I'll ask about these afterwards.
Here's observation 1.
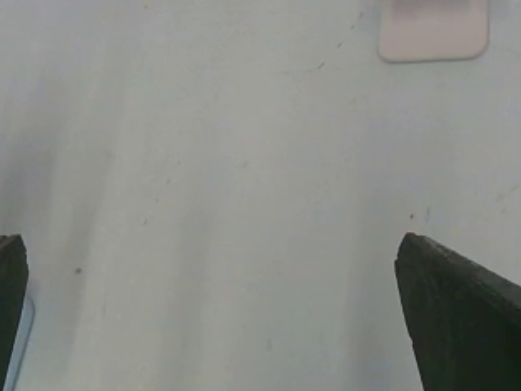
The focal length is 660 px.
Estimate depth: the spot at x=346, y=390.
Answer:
0.357 m
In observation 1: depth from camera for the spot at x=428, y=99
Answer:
0.407 m
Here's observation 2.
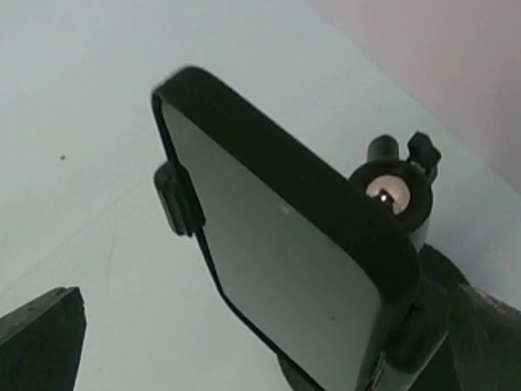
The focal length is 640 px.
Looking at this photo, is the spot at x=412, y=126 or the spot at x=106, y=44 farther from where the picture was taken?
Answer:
the spot at x=106, y=44
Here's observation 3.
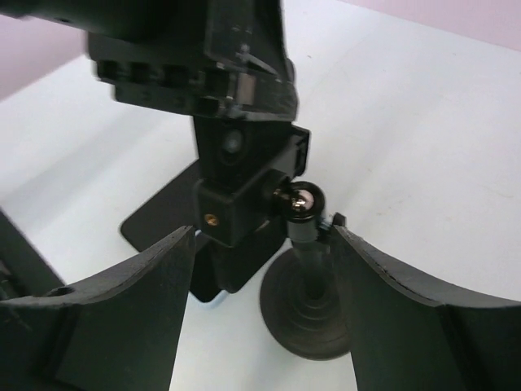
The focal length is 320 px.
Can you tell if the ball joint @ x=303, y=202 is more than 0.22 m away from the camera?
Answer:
nope
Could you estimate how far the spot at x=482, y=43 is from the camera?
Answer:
0.543 m
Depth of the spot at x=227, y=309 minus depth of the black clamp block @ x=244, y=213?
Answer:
0.163 m
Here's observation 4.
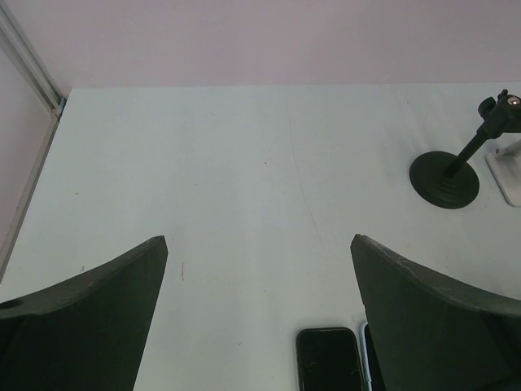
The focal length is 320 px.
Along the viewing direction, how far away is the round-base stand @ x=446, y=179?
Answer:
0.526 m
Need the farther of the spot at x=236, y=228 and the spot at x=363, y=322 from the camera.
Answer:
the spot at x=236, y=228
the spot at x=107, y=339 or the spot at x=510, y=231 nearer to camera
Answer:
the spot at x=107, y=339
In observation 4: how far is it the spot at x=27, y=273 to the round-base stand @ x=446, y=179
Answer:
0.652 m
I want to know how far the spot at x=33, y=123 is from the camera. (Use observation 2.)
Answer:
0.444 m
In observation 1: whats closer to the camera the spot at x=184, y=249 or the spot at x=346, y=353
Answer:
the spot at x=346, y=353
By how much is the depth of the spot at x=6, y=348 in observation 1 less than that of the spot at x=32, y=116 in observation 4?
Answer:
0.445 m
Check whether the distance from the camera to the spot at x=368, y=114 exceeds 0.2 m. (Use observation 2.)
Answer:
yep
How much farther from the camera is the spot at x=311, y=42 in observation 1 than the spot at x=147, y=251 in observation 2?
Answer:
0.061 m
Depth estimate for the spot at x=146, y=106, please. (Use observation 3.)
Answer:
0.123 m
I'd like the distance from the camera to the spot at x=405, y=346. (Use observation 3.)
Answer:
0.070 m
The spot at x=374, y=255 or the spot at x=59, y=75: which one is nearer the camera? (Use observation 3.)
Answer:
the spot at x=374, y=255
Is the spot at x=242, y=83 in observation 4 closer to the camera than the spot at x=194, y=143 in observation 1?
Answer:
nope
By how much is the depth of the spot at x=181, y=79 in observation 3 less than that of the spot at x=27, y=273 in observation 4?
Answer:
0.328 m
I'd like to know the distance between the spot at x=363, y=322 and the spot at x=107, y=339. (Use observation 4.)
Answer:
0.393 m
